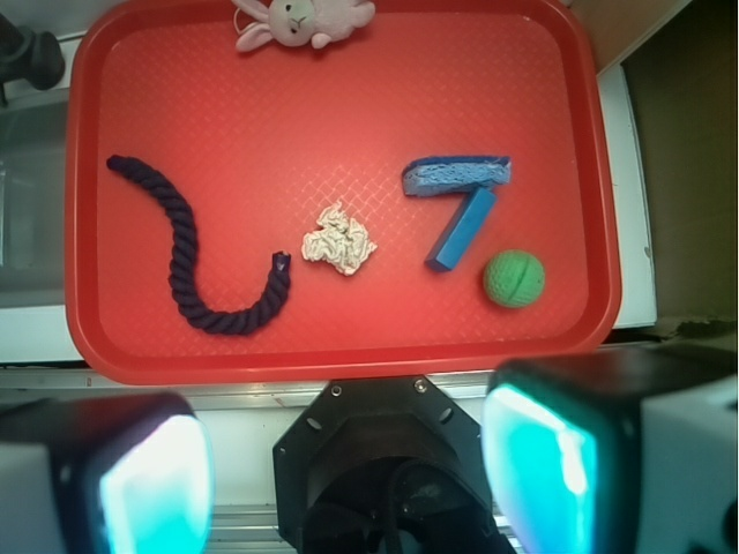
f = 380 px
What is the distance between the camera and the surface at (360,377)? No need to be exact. The depth is 27 cm.
